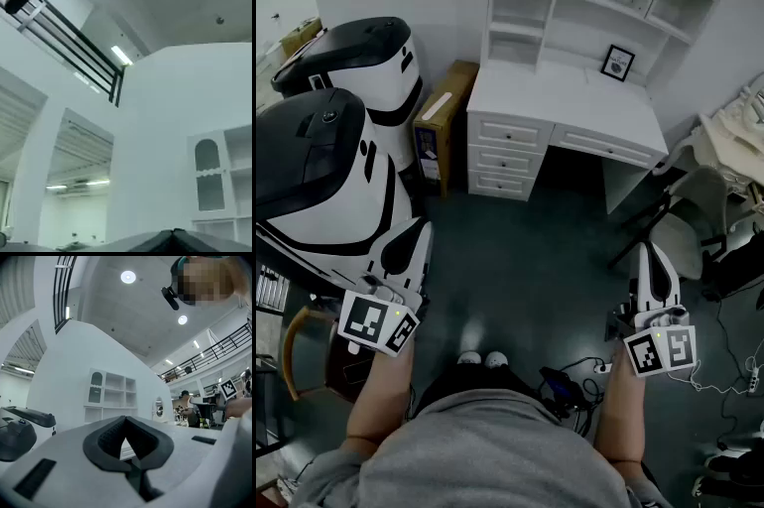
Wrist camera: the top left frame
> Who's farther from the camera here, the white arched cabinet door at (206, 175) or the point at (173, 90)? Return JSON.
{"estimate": "point at (173, 90)"}
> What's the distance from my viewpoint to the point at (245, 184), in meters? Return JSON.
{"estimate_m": 1.10}
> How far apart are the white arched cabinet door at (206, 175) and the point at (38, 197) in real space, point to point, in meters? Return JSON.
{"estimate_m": 1.40}
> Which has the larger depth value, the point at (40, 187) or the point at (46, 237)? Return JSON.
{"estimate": "point at (46, 237)"}
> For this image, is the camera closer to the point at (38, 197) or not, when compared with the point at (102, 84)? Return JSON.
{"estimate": true}
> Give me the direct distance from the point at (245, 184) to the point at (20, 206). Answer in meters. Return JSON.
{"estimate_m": 1.79}
